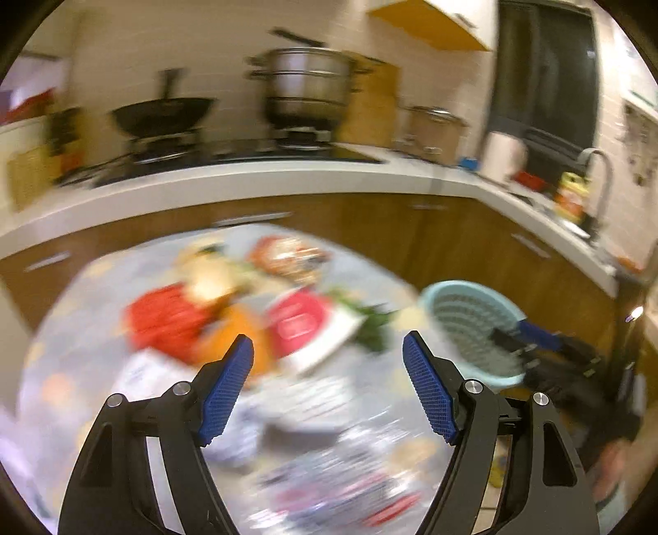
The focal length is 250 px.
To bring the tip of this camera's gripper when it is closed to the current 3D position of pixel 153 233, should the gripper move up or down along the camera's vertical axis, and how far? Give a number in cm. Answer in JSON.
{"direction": "up", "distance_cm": 10.9}

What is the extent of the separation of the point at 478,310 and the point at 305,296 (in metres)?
0.456

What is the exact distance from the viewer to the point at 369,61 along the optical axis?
0.825 metres

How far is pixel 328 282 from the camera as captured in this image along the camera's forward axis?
1.163 ft

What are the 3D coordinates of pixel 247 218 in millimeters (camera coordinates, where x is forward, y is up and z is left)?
(464, 105, 158)

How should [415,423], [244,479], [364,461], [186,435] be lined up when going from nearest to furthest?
[186,435] → [244,479] → [364,461] → [415,423]

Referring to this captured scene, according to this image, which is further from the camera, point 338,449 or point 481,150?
point 481,150

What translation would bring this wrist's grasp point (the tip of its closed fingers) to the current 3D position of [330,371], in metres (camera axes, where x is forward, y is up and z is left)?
(0.111, -0.065, -0.001)

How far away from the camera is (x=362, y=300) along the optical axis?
0.334 metres

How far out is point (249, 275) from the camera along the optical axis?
0.309 metres

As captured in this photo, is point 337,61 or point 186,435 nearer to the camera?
point 186,435

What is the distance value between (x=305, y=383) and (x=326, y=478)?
95 mm

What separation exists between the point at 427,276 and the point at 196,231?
0.800 meters

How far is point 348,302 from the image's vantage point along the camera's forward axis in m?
0.300

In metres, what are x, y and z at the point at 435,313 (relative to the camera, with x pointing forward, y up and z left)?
(0.529, -0.093, -0.239)

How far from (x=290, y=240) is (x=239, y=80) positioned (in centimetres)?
78.8

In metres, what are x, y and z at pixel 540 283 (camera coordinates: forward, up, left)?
(0.591, -0.035, -0.665)

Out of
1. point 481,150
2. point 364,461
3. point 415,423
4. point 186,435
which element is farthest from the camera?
point 481,150

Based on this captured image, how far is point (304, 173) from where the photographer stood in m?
0.461

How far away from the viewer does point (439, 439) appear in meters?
0.187

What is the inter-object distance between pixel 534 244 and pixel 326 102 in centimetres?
75.1

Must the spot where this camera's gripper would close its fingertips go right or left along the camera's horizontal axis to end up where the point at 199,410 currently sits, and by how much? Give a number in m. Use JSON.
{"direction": "left", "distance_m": 0.041}

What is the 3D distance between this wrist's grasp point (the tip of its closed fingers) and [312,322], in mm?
123

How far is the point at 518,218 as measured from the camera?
62.3 centimetres

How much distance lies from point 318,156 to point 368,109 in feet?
2.072

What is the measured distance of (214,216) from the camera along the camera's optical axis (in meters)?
0.434

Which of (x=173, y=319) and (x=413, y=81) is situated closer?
(x=173, y=319)
